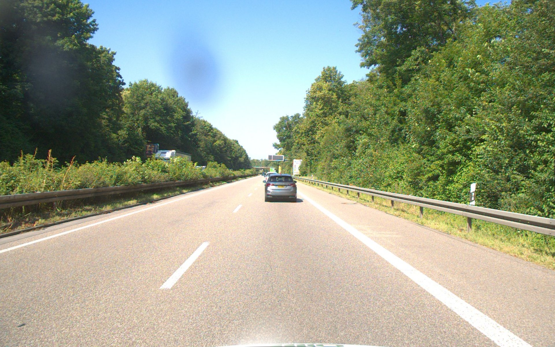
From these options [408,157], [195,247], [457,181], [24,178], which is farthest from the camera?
[408,157]

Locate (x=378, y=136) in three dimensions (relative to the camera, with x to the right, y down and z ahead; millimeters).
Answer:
(7325, -2492, 35585)

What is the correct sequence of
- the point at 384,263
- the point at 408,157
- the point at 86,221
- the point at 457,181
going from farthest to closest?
the point at 408,157
the point at 457,181
the point at 86,221
the point at 384,263

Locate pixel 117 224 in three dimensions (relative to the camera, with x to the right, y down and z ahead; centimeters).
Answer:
(-467, 146, 1326)

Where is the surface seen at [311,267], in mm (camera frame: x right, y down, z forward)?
(476, 1504, 7614)

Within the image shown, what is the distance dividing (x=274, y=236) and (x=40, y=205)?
7673 mm

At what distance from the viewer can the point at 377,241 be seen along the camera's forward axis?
1044 cm

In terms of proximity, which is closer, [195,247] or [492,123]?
[195,247]

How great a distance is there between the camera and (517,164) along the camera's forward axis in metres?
14.2

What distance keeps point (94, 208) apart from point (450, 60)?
18.1 meters

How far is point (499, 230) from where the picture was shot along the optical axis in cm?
1205

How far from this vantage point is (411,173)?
24.1 m

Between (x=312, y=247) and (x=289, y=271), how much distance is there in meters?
2.56

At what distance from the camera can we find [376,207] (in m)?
21.1

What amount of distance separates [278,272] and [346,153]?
4481cm

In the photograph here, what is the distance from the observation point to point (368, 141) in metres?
36.7

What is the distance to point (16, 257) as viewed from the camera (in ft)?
26.5

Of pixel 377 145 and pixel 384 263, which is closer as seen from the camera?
pixel 384 263

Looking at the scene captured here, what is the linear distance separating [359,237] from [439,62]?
15875 mm

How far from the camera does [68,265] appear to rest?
7.56m

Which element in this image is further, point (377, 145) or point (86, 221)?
point (377, 145)

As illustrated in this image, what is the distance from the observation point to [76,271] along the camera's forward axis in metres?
7.00

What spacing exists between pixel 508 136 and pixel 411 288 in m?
10.2
